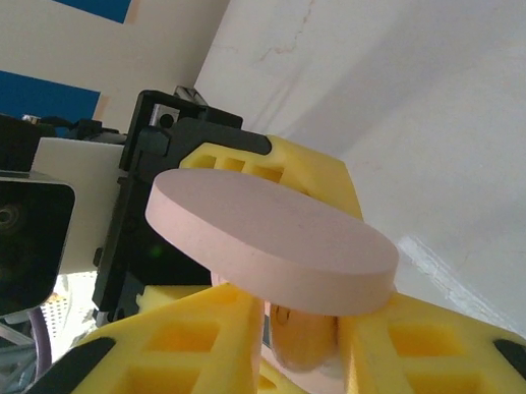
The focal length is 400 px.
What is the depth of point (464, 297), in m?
0.32
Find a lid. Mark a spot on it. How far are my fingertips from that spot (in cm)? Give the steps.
Where the fingertips would meet: pixel (302, 295), depth ≈ 9.4 cm
Lid: pixel (270, 238), depth ≈ 7.6 cm
Ahead = object depth − fingertip depth = 7.6 − 9.4 = -1.8 cm
Right of the fingertips ≈ -0.6 cm
Down from the fingertips ≈ -1.7 cm
Distance = √(ahead² + right² + down²) = √((-1.8)² + (-0.6)² + (-1.7)²) = 2.5 cm
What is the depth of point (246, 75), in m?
0.59
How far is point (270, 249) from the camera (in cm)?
7.1
